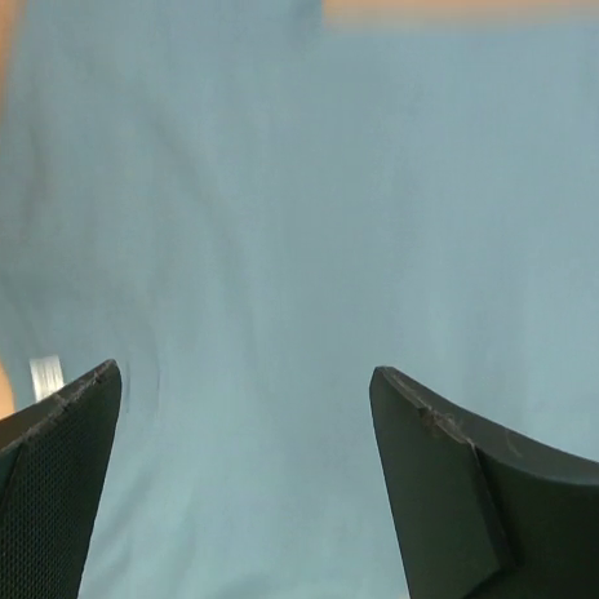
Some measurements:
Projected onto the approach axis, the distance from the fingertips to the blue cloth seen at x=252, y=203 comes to 9 in.
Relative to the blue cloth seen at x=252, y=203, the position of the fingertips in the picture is lower.
